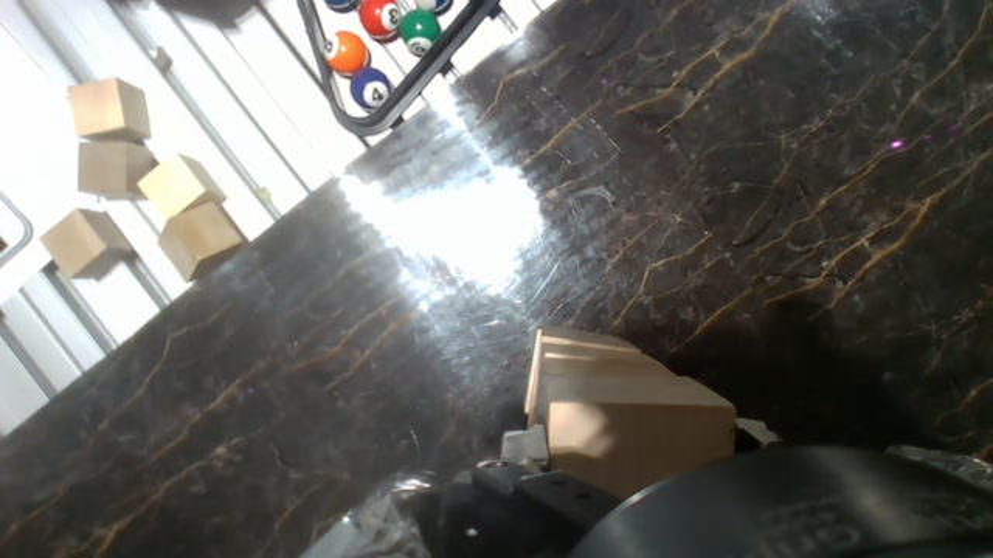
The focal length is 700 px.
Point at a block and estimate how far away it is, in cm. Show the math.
Location: (109, 99)
Edges: (109, 79), (109, 138)
Size in pixels = 138 − 79 = 59 px
Real size ≈ 3.4 cm
Distance from the camera = focal length × real size / size in pixels = 700 × 3.4 / 59 = 40.3 cm
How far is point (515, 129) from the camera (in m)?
0.43
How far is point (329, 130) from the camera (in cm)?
44.0
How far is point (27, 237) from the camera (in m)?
0.44
